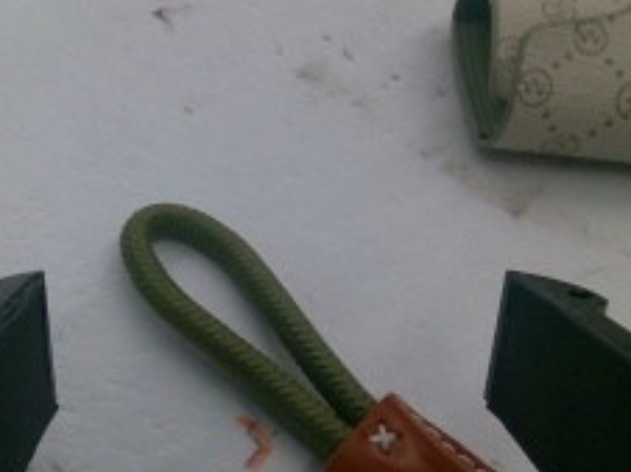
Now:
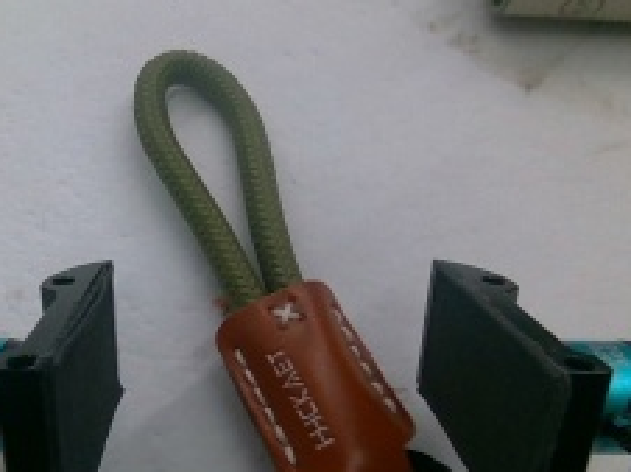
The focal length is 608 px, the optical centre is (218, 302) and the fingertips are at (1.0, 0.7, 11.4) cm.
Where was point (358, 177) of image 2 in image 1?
[370, 295]
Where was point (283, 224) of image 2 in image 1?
[329, 350]
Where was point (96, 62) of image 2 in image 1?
[108, 172]
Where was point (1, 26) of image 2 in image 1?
[12, 131]
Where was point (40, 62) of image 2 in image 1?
[53, 169]
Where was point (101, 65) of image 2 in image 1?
[114, 175]
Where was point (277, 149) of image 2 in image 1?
[290, 272]
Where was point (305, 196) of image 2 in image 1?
[321, 313]
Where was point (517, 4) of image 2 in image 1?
[505, 140]
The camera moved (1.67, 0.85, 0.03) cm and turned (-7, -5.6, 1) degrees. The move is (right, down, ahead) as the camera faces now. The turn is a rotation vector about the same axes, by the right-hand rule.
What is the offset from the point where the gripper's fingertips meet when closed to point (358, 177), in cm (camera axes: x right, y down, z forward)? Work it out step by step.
Same point in image 1: (370, 295)
Lens distortion: small
With the camera's turn undone = (370, 295) rotated by (7, 5.6, -1) degrees = (436, 216)
Parallax in x = 436 - 358 = 78 px
Pixels from centre = 436 - 218 = 218 px
Depth = (focal length * move right - pixels from centre * move ahead) / parallax = (608 * 1.67 - 218 * 0.03) / 78 = (1015.36 - 6.54) / 78 = 1008.82 / 78 = 12.9 cm
Right of the camera = (x - centre x) * depth / focal length = (358 - 218) * 12.9 / 608 = 3.0 cm
Down from the camera = (y - centre y) * depth / focal length = (177 - 302) * 12.9 / 608 = -2.7 cm
From the fingertips = (right, down, depth) - fingertips = (3.0, -2.7, 12.9) - (1.0, 0.7, 11.4) = (2.0, -3.4, 1.5) cm
Is that point where the fingertips would close? no
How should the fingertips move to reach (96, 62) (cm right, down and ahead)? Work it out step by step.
Same point in image 1: (108, 172)
Lens distortion: small
With the camera's turn undone = (108, 172) rotated by (7, 5.6, -1) degrees = (163, 96)
Parallax in x = 163 - 96 = 67 px
Pixels from centre = 163 - 218 = -55 px
Depth = (focal length * move right - pixels from centre * move ahead) / parallax = (608 * 1.67 - (-55) * 0.03) / 67 = (1015.36 - (-1.65)) / 67 = 1017.01 / 67 = 15.2 cm
Right of the camera = (x - centre x) * depth / focal length = (96 - 218) * 15.2 / 608 = -3.0 cm
Down from the camera = (y - centre y) * depth / focal length = (62 - 302) * 15.2 / 608 = -6.0 cm
From the fingertips = (right, down, depth) - fingertips = (-3.0, -6.0, 15.2) - (1.0, 0.7, 11.4) = (-4.0, -6.7, 3.8) cm
Is that point where the fingertips would close? no
